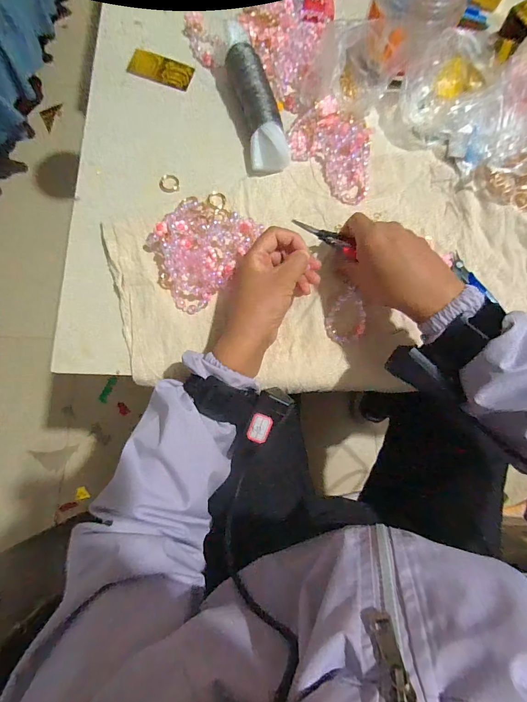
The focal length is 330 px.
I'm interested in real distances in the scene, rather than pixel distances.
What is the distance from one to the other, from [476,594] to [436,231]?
0.384m

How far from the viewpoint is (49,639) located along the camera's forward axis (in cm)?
21.9

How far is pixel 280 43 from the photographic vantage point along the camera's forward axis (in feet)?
1.447

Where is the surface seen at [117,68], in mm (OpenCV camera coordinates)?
(-190, -367, 432)

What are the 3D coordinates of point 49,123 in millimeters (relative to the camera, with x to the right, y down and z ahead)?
(-635, -678, 990)

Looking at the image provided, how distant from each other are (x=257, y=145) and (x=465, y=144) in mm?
262

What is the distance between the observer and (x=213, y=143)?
426 mm

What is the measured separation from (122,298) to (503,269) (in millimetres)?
461

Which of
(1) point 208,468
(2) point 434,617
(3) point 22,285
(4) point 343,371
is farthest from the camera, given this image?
(3) point 22,285

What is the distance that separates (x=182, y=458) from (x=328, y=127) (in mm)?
428

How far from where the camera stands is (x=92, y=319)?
14.73 inches

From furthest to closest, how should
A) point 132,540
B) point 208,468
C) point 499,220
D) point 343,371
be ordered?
1. point 499,220
2. point 343,371
3. point 208,468
4. point 132,540

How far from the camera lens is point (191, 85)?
0.436 metres

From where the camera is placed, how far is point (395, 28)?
0.386 metres

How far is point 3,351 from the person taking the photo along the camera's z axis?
2.839 feet

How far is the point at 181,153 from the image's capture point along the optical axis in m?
0.422

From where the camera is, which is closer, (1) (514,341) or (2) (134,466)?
(1) (514,341)

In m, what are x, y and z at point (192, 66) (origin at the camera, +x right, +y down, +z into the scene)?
(-0.094, -0.376, 0.440)

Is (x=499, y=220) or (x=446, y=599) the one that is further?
(x=499, y=220)

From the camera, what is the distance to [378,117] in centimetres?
44.4

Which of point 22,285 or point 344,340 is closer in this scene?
point 344,340

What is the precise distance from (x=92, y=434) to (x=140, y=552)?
68.2 centimetres

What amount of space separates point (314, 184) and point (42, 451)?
2.885 feet
